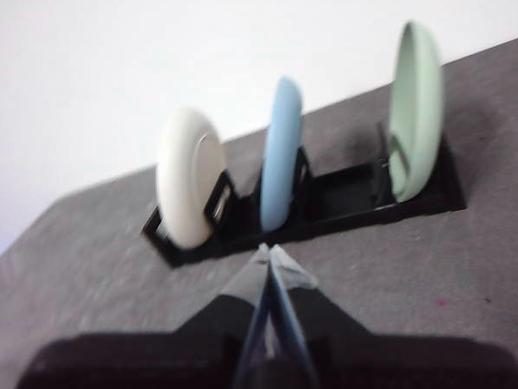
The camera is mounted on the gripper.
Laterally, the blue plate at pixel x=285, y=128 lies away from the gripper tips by 1.6 cm to the right.
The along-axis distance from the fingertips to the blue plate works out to 27.9 cm.
